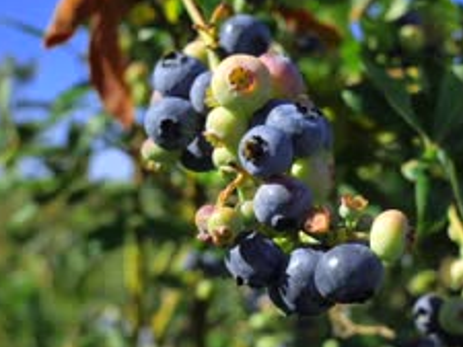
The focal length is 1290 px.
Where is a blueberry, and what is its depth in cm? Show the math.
Pixel: (348, 274)
Endpoints: (315, 278), (381, 267)
Span in pixels = √((381 - 315)² + (278 - 267)²) = 67 px
True span ≈ 1.5 cm
Depth = focal length · true span / span in pixels = 1290 · 1.5 / 67 = 28.9 cm
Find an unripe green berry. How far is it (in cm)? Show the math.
Pixel: (241, 83)
Endpoints: (219, 64), (264, 101)
Span in pixels = √((264 - 219)² + (101 - 64)²) = 58 px
True span ≈ 1.4 cm
Depth = focal length · true span / span in pixels = 1290 · 1.4 / 58 = 31.1 cm
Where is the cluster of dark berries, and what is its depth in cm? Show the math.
Pixel: (268, 175)
Endpoints: (180, 52), (352, 302)
Span in pixels = √((352 - 180)² + (302 - 52)²) = 303 px
True span ≈ 7.3 cm
Depth = focal length · true span / span in pixels = 1290 · 7.3 / 303 = 31.1 cm
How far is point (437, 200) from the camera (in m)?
0.402
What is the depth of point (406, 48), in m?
0.486
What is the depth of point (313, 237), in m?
0.308
